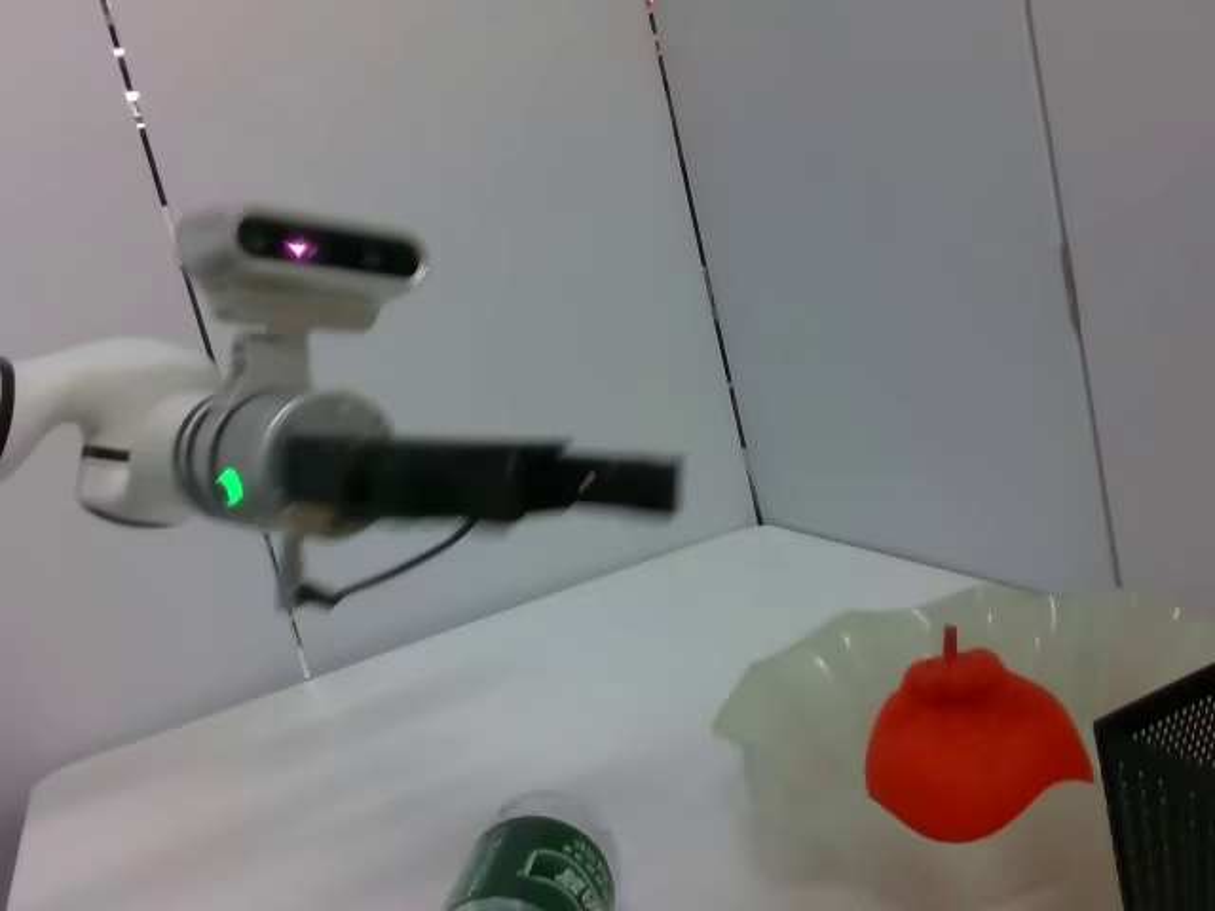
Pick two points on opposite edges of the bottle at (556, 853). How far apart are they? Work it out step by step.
Actual size: about 5.6 cm
Edge pixels: (471, 853), (614, 853)
Size in pixels = 614 - 471 = 143 px
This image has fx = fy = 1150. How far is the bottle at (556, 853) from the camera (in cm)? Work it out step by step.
Distance = focal length * actual size / size in pixels = 1150 * 5.6 / 143 = 45.0 cm
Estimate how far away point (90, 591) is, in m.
0.84
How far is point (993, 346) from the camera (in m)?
0.70
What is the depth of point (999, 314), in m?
0.69
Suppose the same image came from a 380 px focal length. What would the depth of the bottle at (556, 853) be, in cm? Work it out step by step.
Distance = focal length * actual size / size in pixels = 380 * 5.6 / 143 = 14.9 cm
